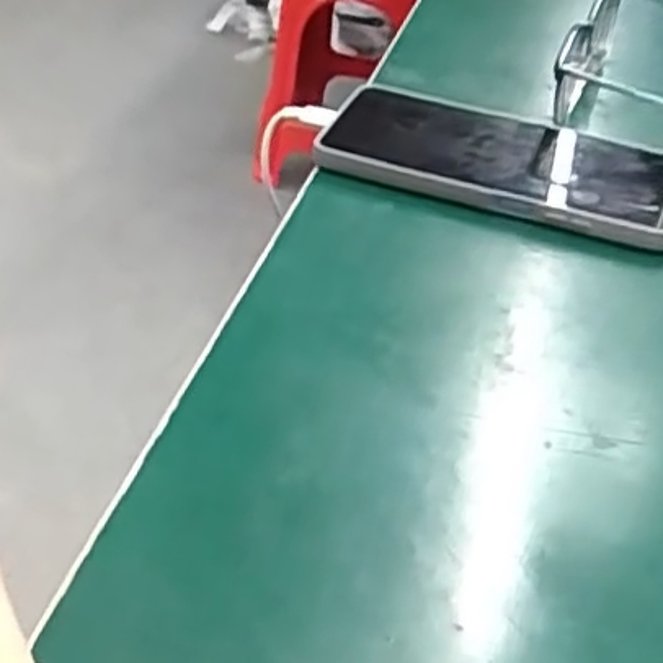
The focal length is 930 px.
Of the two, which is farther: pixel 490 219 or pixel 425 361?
pixel 490 219

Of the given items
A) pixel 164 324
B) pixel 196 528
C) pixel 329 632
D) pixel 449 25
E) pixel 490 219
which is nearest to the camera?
pixel 329 632

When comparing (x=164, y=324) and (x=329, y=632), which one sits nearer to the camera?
(x=329, y=632)

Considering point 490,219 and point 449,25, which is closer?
point 490,219

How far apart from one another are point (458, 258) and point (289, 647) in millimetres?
196

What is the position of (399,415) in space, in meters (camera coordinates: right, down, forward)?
(0.023, 0.029, 0.315)

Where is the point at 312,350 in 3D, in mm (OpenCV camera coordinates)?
(-7, 7, 340)

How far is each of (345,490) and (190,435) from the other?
0.179 feet

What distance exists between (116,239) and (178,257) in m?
0.13

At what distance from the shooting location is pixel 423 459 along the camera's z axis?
0.977 feet

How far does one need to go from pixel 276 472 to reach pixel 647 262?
0.647 ft

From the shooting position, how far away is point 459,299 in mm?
368

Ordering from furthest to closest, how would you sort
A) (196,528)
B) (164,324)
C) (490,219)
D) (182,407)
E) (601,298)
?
(164,324) > (490,219) > (601,298) > (182,407) > (196,528)

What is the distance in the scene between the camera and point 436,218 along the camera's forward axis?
413 millimetres

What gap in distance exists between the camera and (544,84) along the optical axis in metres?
0.54

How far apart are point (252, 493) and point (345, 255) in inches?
5.22

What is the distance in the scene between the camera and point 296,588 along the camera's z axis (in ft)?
0.85

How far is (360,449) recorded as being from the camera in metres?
0.30

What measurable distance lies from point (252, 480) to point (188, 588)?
1.73 inches

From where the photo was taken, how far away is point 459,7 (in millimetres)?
616

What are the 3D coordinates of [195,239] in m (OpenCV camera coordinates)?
(-0.227, -0.153, 1.575)

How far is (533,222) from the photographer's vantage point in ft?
1.35

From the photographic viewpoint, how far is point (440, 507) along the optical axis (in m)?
0.28
